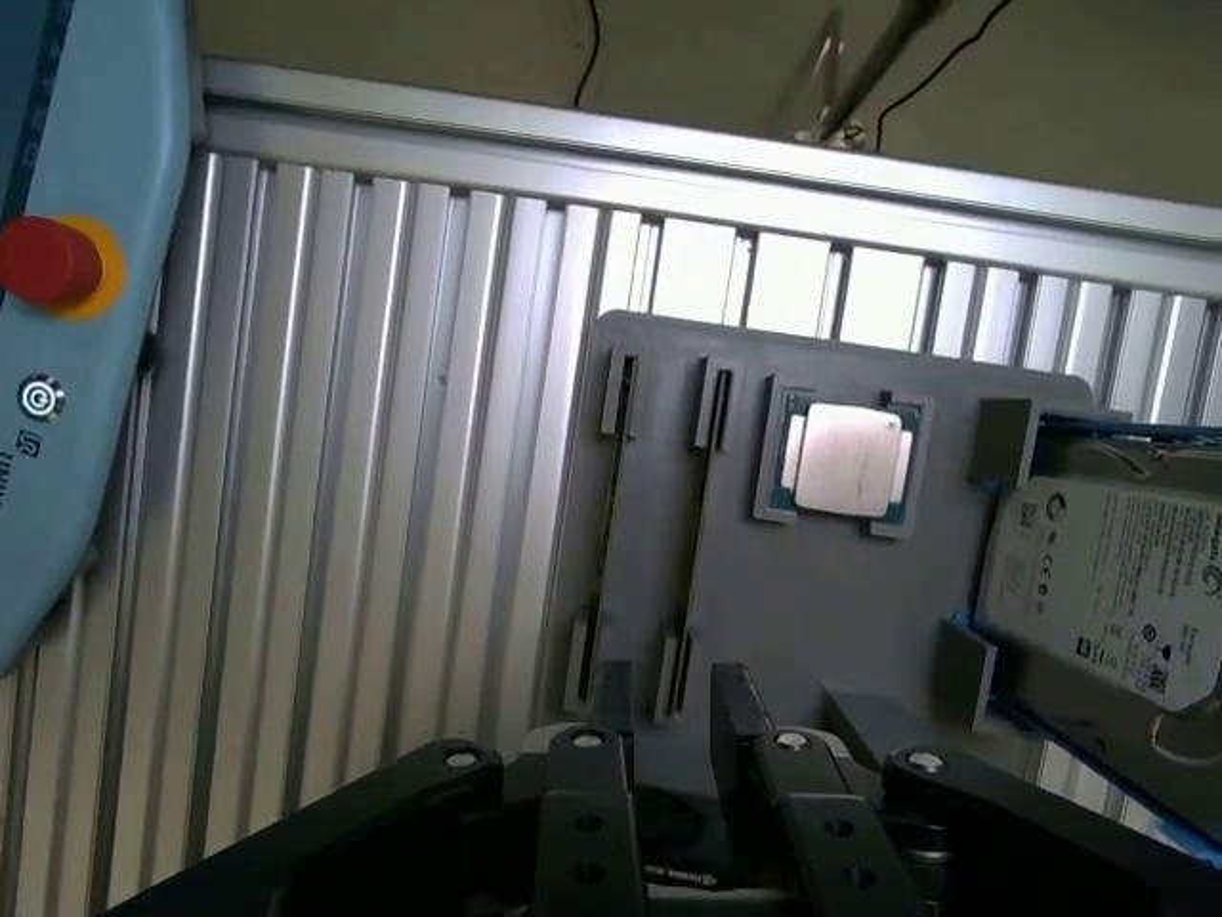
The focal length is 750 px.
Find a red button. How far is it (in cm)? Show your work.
Position in the image: (48, 258)
Endpoints: (51, 218), (51, 306)
Apparent size = 306 - 218 = 88 px
Physical size ≈ 2.9 cm
Depth = focal length × physical size / apparent size = 750 × 2.9 / 88 = 24.7 cm
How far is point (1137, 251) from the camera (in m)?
0.31
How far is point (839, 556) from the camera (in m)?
0.31
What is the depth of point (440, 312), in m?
0.32
